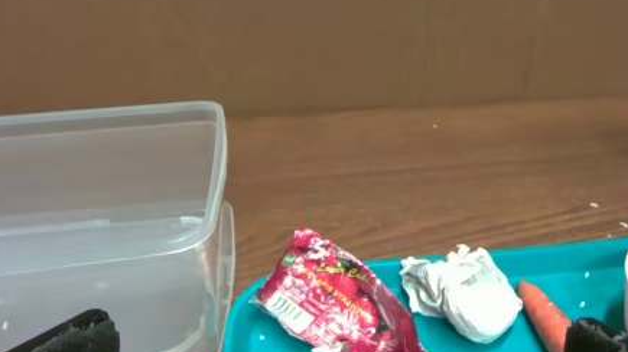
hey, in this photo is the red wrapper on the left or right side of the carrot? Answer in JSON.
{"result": "left"}
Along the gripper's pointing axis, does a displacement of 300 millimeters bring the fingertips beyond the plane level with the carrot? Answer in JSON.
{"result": true}
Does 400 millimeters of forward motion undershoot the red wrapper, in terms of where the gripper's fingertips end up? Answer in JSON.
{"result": false}
